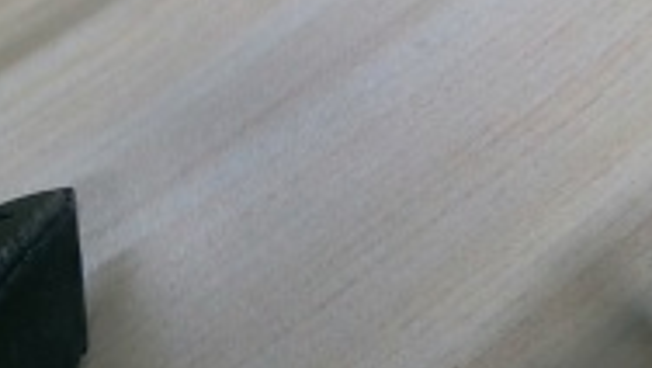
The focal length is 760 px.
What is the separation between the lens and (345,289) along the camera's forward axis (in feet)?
0.356

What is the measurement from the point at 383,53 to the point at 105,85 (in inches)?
1.76

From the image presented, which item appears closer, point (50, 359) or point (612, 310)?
point (50, 359)

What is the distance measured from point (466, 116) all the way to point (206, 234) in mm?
44

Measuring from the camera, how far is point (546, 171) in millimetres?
115

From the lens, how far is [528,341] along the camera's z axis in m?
0.106

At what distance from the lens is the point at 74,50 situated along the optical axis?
121 mm

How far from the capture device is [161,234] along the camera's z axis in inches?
4.37

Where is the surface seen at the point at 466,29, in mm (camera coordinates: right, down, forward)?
(23, -25, 124)

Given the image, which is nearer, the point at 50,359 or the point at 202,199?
the point at 50,359

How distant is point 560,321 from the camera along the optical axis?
10.7 cm

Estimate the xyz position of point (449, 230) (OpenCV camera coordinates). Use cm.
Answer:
(1.8, 0.7, 11.2)

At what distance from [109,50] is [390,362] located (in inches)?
2.60

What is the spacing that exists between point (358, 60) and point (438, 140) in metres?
0.018

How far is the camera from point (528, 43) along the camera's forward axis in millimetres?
123

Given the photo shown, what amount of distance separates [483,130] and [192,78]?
0.047 m

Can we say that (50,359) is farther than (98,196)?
No

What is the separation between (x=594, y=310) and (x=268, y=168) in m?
0.052

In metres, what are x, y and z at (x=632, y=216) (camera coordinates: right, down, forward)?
(0.046, 0.005, 0.113)

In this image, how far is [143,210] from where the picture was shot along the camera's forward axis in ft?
0.369

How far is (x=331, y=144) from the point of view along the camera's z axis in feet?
0.382
